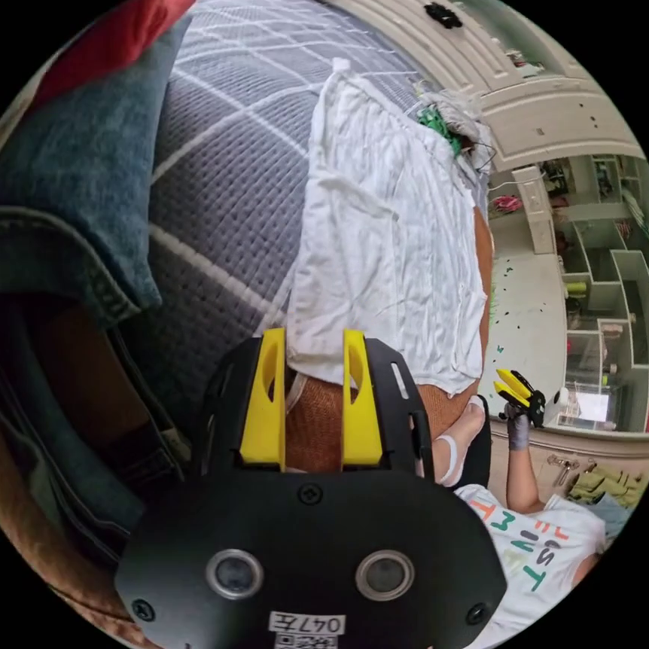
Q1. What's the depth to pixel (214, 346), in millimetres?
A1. 211 mm.

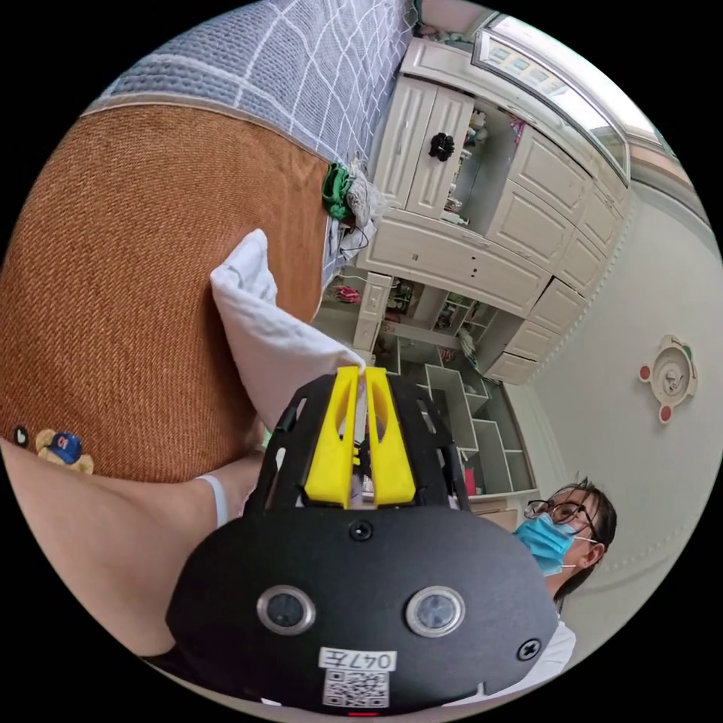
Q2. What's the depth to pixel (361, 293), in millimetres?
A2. 2324 mm.

